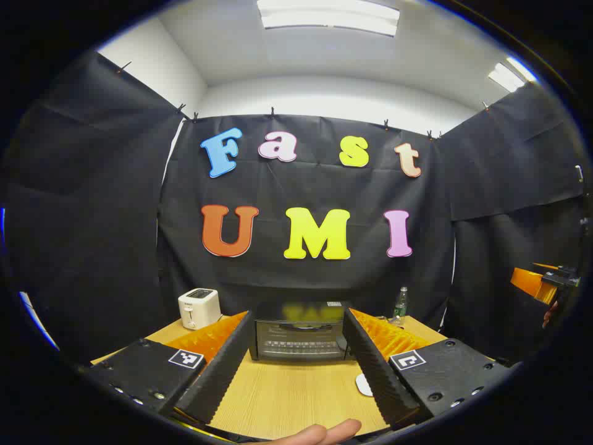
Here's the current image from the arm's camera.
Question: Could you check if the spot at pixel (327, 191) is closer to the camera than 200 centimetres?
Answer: Yes

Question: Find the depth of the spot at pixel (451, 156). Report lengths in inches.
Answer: 37.0

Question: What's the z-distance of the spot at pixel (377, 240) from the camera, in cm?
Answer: 93.3

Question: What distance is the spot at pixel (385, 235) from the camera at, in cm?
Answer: 93.6

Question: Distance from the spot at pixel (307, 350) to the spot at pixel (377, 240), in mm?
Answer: 690

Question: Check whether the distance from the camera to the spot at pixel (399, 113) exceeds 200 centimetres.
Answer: No

